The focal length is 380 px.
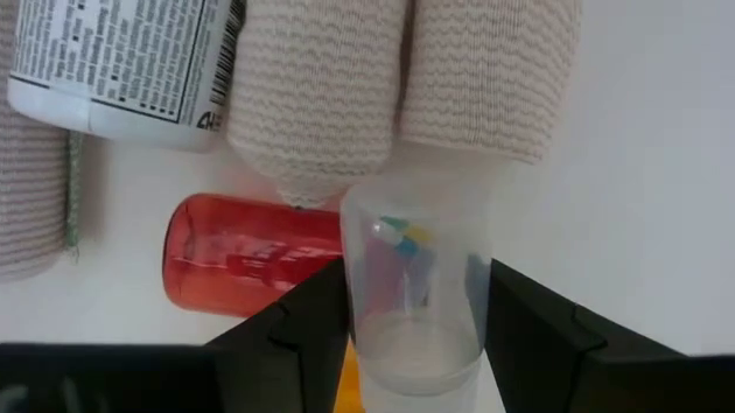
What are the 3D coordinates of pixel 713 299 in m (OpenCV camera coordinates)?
(0.137, 0.037, 0.147)

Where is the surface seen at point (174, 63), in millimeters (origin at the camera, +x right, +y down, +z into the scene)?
(-48, -35, 94)

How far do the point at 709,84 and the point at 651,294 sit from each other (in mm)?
79

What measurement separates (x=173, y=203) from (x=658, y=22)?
18.1 cm

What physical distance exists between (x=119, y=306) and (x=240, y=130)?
0.102 m

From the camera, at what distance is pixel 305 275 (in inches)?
4.66

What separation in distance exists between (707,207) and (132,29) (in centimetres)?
19.3

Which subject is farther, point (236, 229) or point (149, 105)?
point (236, 229)

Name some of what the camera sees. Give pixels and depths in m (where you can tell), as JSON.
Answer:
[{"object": "clear vial", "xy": [414, 303]}, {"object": "red bottle", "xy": [243, 254], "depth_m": 0.119}]

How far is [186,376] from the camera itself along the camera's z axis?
0.116 feet

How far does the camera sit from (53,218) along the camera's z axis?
0.126 metres

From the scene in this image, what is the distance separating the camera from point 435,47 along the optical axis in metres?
0.099

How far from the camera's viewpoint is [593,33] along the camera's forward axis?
0.412 ft

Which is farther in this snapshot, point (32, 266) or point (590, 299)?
point (590, 299)

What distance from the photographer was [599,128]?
0.436 ft

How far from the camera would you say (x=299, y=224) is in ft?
0.393

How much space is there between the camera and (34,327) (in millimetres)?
155

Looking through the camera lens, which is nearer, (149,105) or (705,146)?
(149,105)
